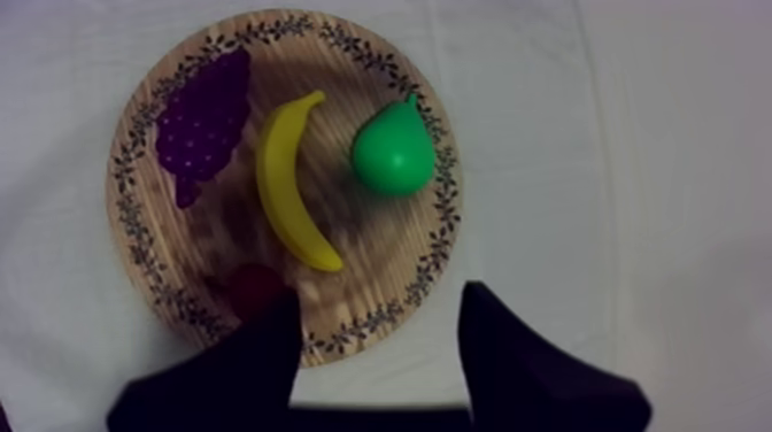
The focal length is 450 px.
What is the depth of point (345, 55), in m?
0.362
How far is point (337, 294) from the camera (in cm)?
37.2
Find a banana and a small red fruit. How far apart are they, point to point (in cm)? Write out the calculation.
Banana: at (288, 184), depth ≈ 32.7 cm
Small red fruit: at (253, 287), depth ≈ 31.5 cm
Offset across the image ≈ 8.1 cm
Depth offset = 32.7 − 31.5 = 1.2 cm
Distance = √(offset across the image² + depth offset²) = √(8.1² + 1.2²) = 8.2 cm
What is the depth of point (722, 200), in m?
0.362
